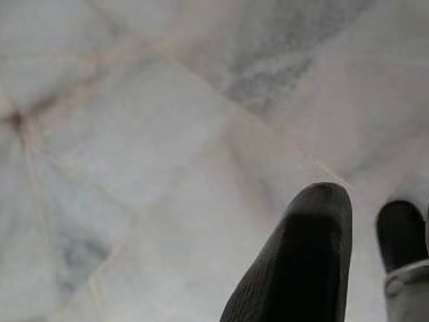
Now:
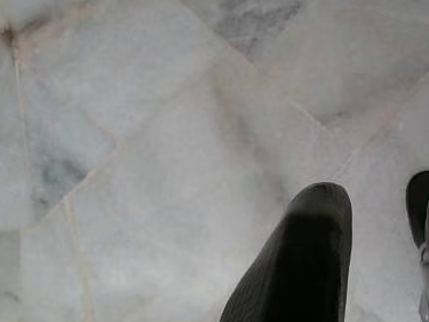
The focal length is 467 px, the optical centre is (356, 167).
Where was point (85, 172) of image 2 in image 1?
[108, 250]
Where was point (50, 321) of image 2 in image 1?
out of view
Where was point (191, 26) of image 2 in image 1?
[202, 93]
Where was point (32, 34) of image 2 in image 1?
[40, 117]
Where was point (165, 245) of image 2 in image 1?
[198, 316]
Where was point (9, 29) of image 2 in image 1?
[16, 114]
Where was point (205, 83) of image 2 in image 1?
[222, 148]
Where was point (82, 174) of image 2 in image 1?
[106, 252]
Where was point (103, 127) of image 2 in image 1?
[122, 203]
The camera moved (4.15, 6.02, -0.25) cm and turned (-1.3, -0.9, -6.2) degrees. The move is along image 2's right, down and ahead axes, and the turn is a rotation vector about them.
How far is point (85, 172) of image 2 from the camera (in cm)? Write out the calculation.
In image 1: (108, 250)
Lens distortion: small
Without the rotation = (108, 250) rotated by (1.3, 0.9, 6.2) degrees = (111, 212)
Disparity in y = 212 - 172 = 40 px
Pixels from centre = 212 - 167 = 45 px
Depth = (focal length * move down - pixels from centre * move ahead) / disparity = (467 * 6.02 - 45 * (-0.25)) / 40 = (2811.34 - (-11.25)) / 40 = 2822.59 / 40 = 70.6 cm
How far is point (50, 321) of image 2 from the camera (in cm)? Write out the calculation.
In image 1: out of view, so can't triangulate
Depth: about 70.9 cm
